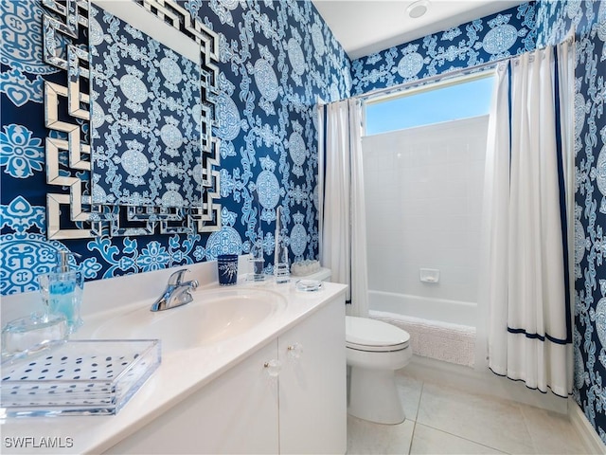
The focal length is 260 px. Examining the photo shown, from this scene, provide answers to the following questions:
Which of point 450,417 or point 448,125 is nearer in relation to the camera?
point 450,417

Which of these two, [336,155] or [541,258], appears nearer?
[541,258]

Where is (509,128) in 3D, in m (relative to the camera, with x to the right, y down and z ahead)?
(1.18, -0.57, 1.51)

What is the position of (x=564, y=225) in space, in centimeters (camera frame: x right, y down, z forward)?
(135, -1, 136)

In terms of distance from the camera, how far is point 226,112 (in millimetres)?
1292

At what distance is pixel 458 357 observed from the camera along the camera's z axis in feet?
5.54

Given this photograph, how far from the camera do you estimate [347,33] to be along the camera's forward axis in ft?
7.73

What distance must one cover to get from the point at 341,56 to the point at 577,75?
1.81 metres

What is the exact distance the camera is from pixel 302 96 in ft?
6.31

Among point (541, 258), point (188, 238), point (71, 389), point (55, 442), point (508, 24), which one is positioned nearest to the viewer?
point (55, 442)

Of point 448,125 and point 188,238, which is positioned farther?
point 448,125

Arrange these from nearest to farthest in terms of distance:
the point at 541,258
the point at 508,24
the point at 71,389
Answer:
the point at 71,389
the point at 541,258
the point at 508,24

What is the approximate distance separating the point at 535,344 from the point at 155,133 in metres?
2.07

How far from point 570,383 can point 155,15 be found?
2574 mm

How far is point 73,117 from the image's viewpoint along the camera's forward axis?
79 cm

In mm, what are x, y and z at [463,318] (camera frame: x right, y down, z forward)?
(1396, 795, 2299)

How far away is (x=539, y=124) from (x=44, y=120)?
83.1 inches

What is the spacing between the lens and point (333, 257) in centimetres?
200

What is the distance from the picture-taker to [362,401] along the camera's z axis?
1487 mm

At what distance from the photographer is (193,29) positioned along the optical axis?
1.14m

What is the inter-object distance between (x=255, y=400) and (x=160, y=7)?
1409 millimetres

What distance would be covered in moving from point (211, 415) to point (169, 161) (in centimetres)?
91

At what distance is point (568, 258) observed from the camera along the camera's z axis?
4.50 ft
